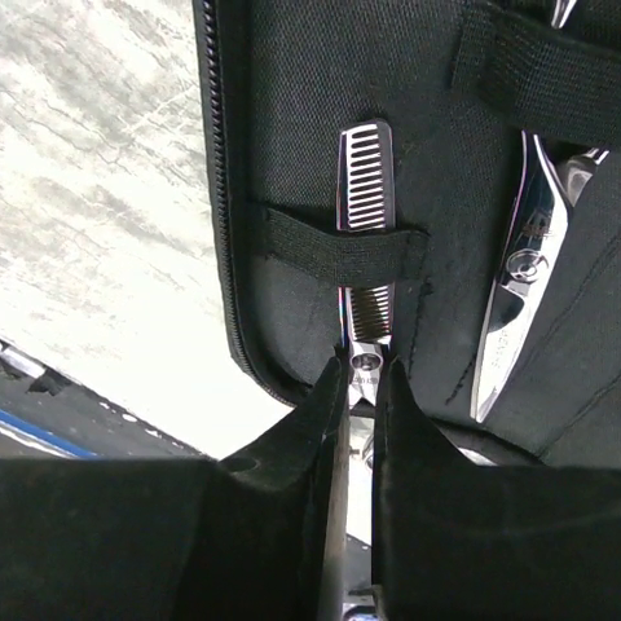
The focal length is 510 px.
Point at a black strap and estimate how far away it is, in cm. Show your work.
Position in the image: (368, 259)
Edges: (262, 239), (421, 264)
Span in the image = √((421 − 262)² + (264 − 239)²) = 161 px
Real span ≈ 4.0 cm
Distance = focal length × real span / span in the image = 510 × 4.0 / 161 = 12.7 cm
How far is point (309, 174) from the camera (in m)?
0.109
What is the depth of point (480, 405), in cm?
16.8
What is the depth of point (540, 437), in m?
0.182
